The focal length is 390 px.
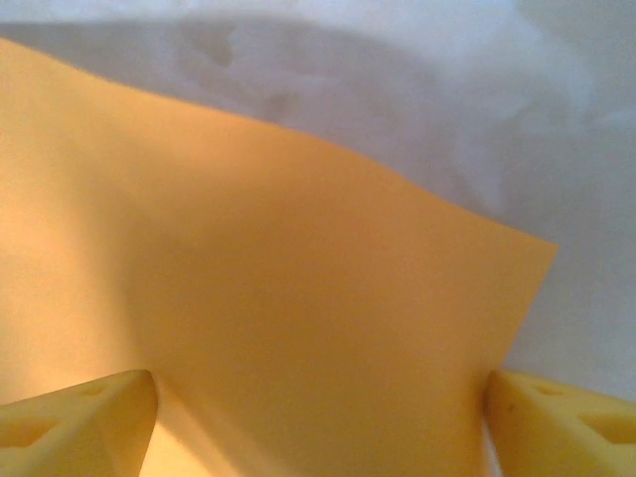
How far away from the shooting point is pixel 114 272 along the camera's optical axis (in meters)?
0.099

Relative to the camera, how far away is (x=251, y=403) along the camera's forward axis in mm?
101

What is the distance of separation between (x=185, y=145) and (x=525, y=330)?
91 millimetres

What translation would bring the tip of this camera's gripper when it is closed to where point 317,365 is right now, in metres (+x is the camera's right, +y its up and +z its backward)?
(-0.001, 0.005, -0.004)

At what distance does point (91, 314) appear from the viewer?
102mm

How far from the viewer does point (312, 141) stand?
8.9 centimetres

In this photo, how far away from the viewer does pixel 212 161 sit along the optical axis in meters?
0.092

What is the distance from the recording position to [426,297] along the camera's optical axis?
92mm

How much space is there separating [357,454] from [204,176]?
0.261 feet

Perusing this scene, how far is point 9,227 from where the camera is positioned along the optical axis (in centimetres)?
10.1

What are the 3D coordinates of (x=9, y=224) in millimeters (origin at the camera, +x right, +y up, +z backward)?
(-80, 5, -100)

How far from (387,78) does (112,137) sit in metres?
0.066

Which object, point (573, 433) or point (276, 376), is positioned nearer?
point (573, 433)

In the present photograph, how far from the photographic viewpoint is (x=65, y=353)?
104 mm

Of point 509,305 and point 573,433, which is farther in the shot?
point 509,305

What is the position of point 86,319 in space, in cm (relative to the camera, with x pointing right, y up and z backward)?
(-6.1, -2.0, -10.2)

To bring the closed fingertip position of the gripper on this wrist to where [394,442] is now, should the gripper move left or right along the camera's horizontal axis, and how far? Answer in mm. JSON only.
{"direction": "right", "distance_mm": 18}

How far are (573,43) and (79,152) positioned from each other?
0.115 m

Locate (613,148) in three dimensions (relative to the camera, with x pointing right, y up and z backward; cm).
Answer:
(6.3, 2.0, -8.3)

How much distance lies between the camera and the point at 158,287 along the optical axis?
9.9cm

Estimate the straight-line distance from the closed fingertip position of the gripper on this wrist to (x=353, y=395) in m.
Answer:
0.009

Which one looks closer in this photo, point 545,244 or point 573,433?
point 573,433

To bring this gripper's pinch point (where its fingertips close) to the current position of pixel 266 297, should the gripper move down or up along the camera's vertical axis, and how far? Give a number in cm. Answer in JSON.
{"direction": "up", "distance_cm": 2.2}

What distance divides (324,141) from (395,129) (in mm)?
16
